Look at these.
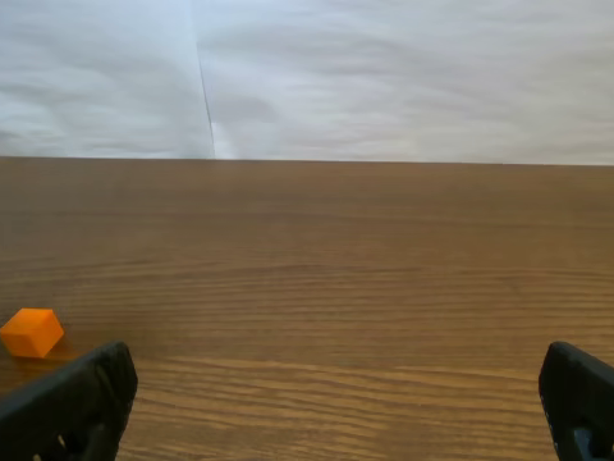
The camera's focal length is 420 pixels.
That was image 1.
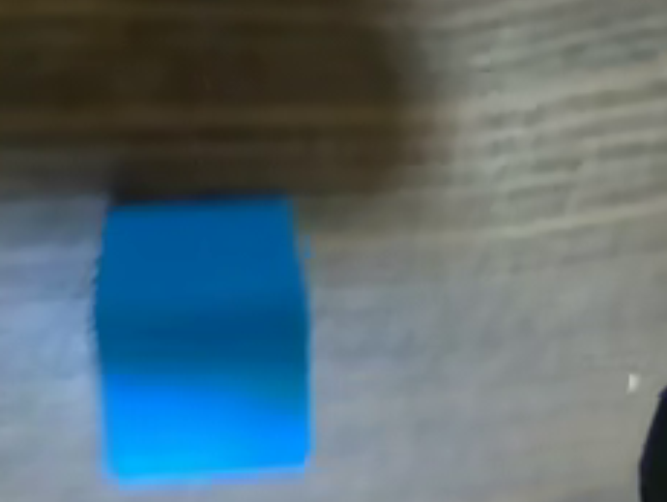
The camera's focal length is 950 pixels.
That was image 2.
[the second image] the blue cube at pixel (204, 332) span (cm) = 3.6
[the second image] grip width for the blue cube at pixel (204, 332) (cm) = 2.5
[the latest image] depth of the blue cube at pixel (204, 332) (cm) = 11.1
